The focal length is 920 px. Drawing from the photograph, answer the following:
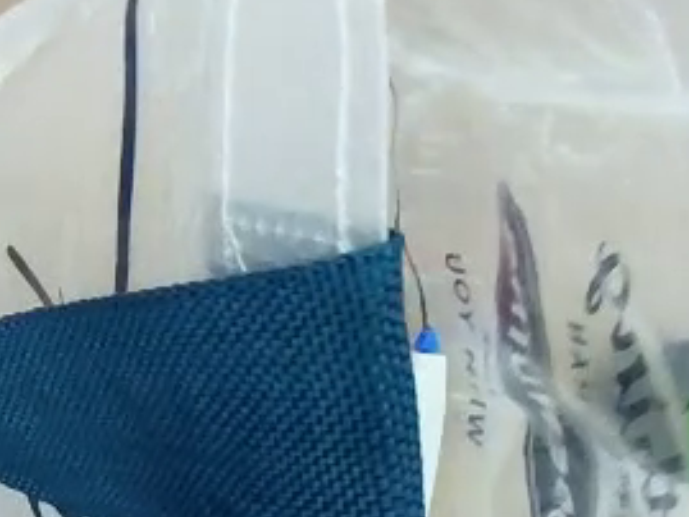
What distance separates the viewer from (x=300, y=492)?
10.2cm

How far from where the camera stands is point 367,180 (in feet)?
0.338

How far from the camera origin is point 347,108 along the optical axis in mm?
104

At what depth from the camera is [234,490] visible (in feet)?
0.347

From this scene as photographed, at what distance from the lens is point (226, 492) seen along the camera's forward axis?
0.349ft

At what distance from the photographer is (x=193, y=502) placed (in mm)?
109

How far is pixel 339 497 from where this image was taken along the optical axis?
0.101 metres

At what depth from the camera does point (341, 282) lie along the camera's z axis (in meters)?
0.098

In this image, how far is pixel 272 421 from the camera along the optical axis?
0.102 metres
